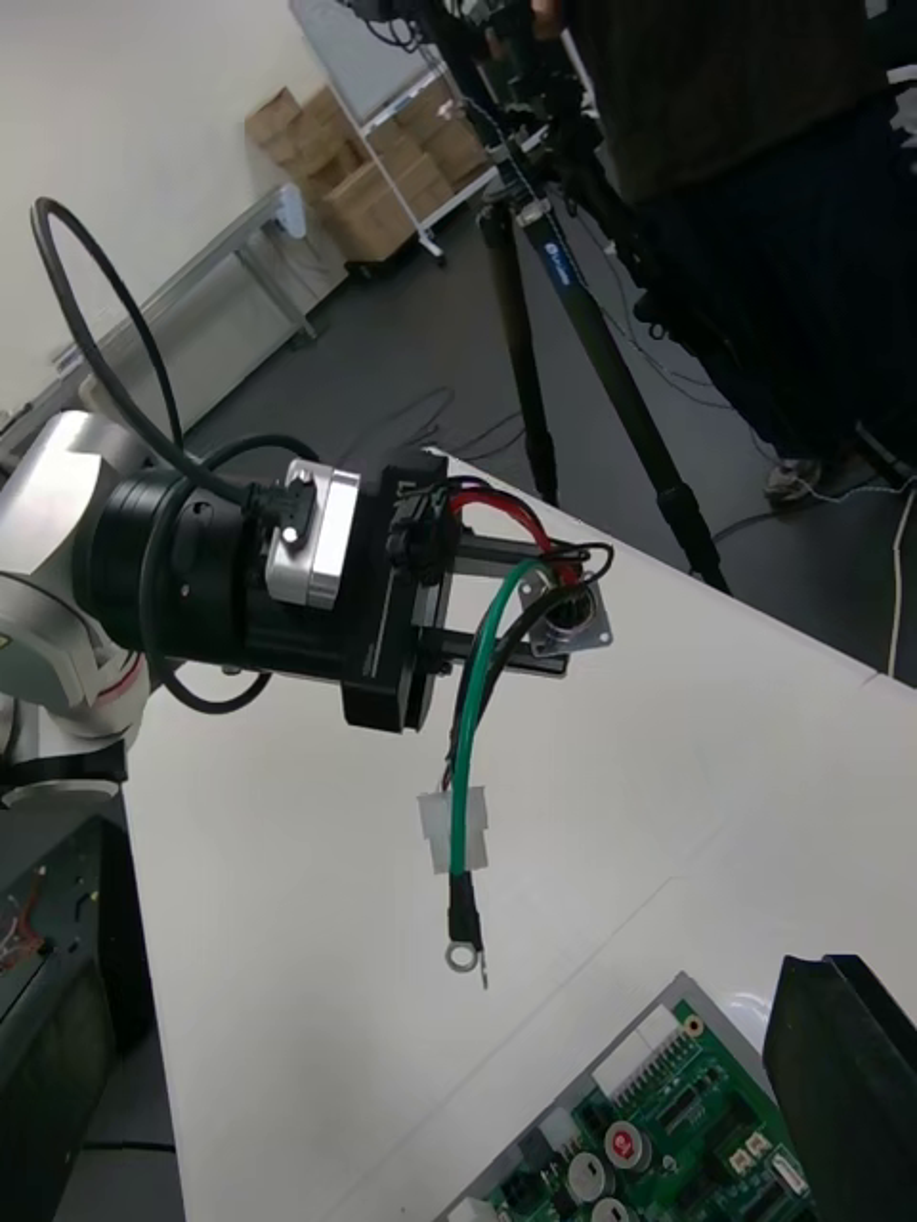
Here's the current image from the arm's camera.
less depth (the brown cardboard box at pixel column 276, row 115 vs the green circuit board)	green circuit board
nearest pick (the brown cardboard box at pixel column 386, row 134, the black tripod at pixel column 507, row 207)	black tripod
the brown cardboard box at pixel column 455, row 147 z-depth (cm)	459
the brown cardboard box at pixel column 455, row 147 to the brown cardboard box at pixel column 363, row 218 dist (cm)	72
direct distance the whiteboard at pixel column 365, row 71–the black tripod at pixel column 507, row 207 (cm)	390
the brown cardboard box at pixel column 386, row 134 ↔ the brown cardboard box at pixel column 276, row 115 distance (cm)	68
